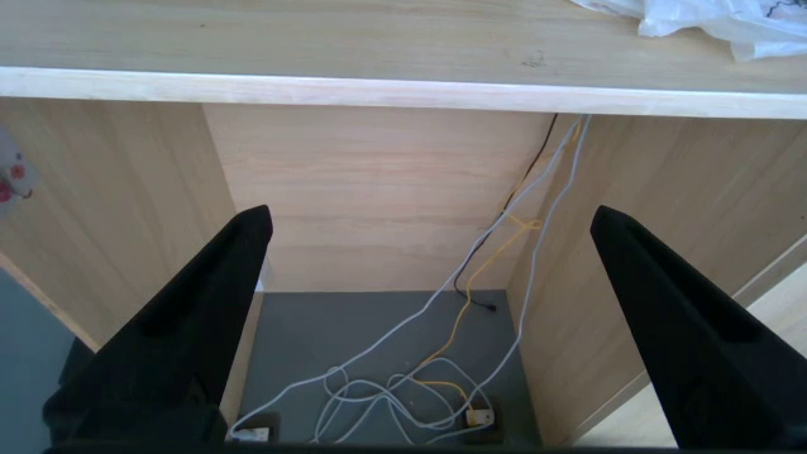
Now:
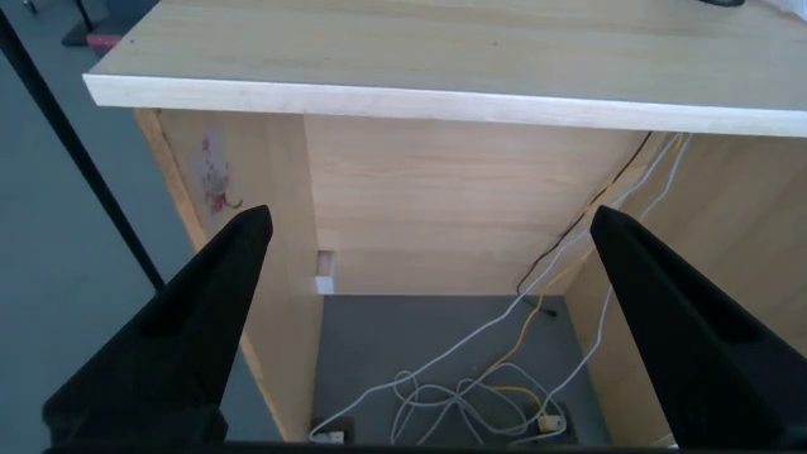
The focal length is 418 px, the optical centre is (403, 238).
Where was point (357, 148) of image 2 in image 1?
[262, 144]
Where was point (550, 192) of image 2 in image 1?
[467, 185]
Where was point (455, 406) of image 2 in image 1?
[384, 401]
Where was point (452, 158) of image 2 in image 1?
[359, 152]
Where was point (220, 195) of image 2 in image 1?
[2, 184]
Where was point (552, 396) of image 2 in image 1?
[480, 390]
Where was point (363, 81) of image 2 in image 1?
[17, 58]
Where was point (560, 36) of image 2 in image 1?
[261, 13]
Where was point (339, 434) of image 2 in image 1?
[264, 430]
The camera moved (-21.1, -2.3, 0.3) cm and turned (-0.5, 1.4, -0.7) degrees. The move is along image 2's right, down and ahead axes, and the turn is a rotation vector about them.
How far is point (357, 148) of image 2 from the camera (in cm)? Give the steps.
In image 1: (262, 144)
Lens distortion: small
Corrected for the turn = (262, 144) rotated by (0.5, -1.4, 0.7) degrees = (251, 138)
Parallax in x = 251 - 357 = -106 px
Pixels from centre = 251 - 403 = -152 px
Depth = (focal length × move right - pixels from centre × move ahead) / parallax = (418 × (-21.1) - (-152) × 0.3) / (-106) = (-8819.8 - (-45.6)) / (-106) = -8774.2 / (-106) = 82.8 cm
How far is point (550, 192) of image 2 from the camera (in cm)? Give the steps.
In image 1: (467, 185)
Lens distortion: small
Corrected for the turn = (467, 185) rotated by (0.5, -1.4, 0.7) degrees = (457, 182)
Parallax in x = 457 - 550 = -93 px
Pixels from centre = 457 - 403 = 54 px
Depth = (focal length × move right - pixels from centre × move ahead) / parallax = (418 × (-21.1) - 54 × 0.3) / (-93) = (-8819.8 - 16.2) / (-93) = -8836 / (-93) = 95.0 cm
